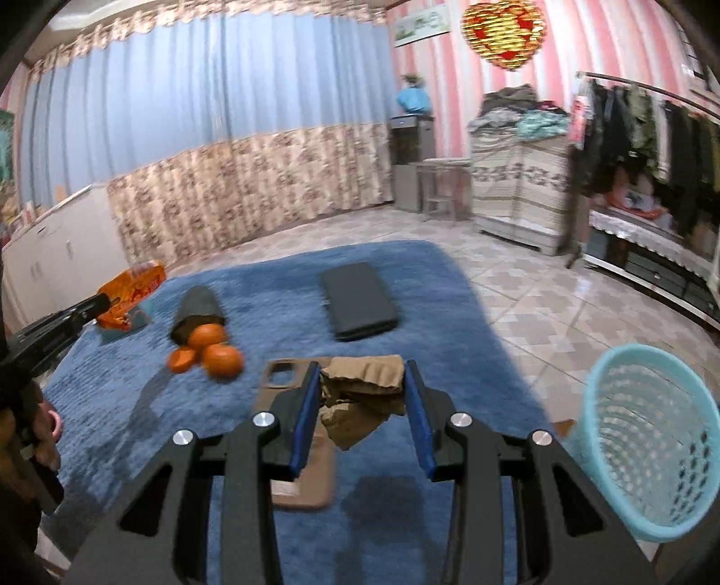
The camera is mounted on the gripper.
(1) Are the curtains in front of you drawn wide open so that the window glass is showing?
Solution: No, the curtains are drawn closed.
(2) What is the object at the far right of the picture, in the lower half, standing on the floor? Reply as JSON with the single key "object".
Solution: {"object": "light blue plastic basket"}
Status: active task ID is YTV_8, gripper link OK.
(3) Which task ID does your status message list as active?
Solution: The active task ID is YTV_8.
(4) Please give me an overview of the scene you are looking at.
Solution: I see a room with a tiled floor, long curtains and pink striped walls, with clothes hanging on a rack at the right. In front of me is a surface covered in blue fabric, holding several orange round items, a dark flat item and a tan phone-case-like item. My gripper's jaws are around a crumpled brown piece of material.
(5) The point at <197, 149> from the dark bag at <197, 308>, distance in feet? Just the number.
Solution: 7.3
